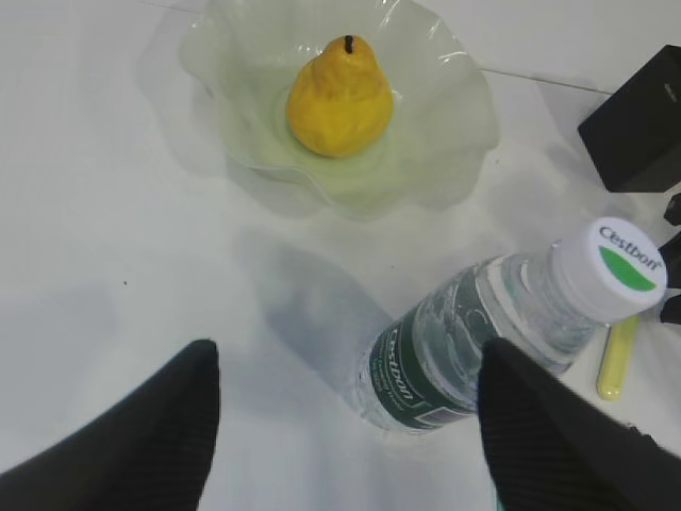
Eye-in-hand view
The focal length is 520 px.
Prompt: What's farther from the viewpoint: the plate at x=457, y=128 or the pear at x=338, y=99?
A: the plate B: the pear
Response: A

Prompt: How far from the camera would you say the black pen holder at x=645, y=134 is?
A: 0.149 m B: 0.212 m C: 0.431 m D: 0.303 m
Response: C

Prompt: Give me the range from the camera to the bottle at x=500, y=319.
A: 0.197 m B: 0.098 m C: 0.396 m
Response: A

